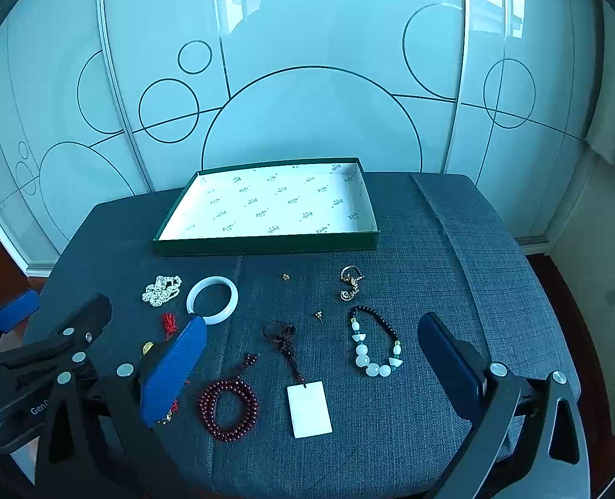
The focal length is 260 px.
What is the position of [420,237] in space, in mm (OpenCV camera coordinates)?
(169, -18, 353)

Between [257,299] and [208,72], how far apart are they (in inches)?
16.47

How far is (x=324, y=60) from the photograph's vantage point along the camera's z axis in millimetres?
364

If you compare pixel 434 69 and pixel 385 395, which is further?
pixel 434 69

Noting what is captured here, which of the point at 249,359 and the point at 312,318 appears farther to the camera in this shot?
the point at 312,318

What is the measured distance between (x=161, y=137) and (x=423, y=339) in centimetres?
59.0

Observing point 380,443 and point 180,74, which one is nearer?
point 380,443

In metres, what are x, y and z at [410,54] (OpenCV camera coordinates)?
(0.192, -0.365, 0.342)

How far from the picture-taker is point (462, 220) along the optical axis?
37.4cm

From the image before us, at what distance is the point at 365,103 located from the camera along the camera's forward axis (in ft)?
1.393

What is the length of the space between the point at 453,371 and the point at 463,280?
0.893 ft

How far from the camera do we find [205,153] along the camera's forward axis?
49.5cm

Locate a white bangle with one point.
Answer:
(212, 299)

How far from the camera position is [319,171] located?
477mm

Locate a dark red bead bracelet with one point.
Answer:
(228, 409)

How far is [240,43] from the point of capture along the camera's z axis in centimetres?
33.2

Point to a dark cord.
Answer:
(287,344)

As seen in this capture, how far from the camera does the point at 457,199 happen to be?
41.5cm

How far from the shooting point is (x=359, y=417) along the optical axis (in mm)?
196

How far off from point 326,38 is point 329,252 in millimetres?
375
